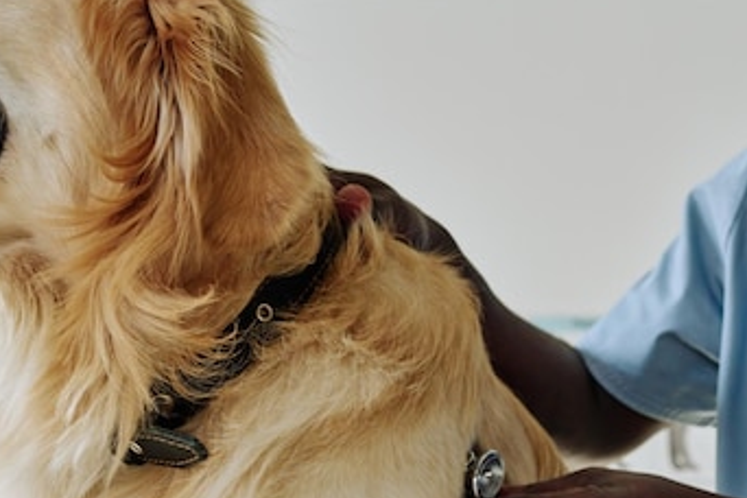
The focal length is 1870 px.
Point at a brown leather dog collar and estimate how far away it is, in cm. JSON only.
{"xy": [230, 361], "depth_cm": 103.0}
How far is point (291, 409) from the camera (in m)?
1.029
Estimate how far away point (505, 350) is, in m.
1.282
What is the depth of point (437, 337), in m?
1.073
